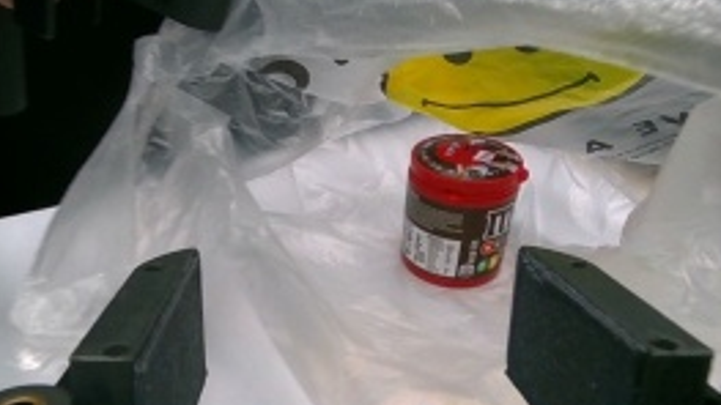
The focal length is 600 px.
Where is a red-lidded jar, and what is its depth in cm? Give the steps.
Location: (464, 212)
Edge pixels: (407, 205), (511, 214)
Size in the image = sqrt((511 - 407)**2 + (214 - 205)**2) = 104 px
Real size ~ 6.0 cm
Depth = focal length * real size / size in the image = 600 * 6.0 / 104 = 34.6 cm
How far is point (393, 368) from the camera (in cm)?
31.4
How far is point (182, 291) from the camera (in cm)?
8.5
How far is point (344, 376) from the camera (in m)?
0.308
